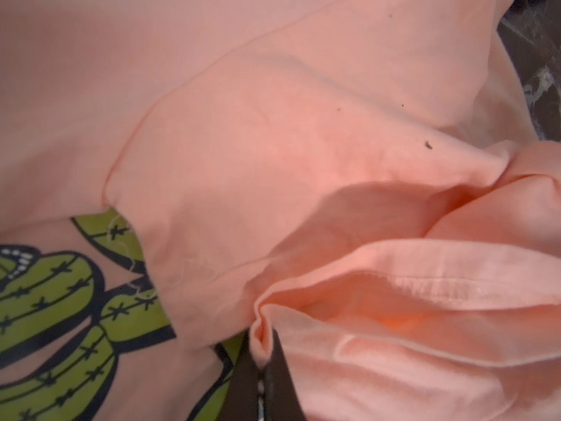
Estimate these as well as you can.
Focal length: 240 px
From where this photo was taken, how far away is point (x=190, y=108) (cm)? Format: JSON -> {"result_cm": 9.0}
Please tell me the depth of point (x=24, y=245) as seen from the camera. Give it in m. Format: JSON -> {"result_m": 0.070}
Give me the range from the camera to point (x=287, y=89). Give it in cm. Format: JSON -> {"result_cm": 9.8}
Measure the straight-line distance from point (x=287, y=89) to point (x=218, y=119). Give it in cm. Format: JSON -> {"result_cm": 3.1}
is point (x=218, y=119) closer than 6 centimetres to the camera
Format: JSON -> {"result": false}
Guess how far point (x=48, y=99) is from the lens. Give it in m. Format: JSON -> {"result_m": 0.074}
